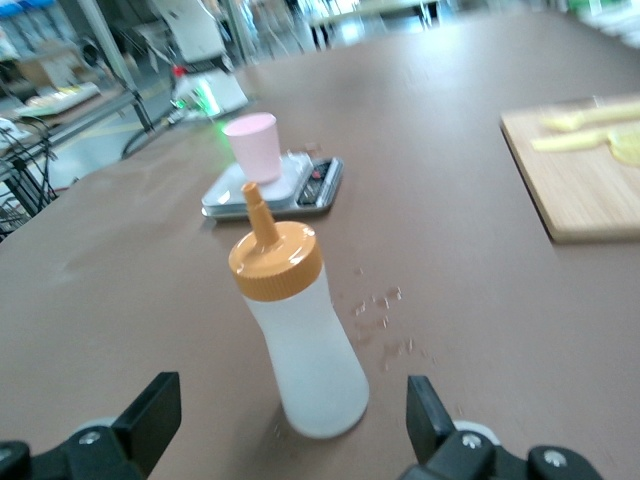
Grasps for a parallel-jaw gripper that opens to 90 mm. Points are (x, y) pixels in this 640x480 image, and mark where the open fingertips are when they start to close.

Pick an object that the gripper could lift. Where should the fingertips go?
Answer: [[221, 258], [310, 211]]

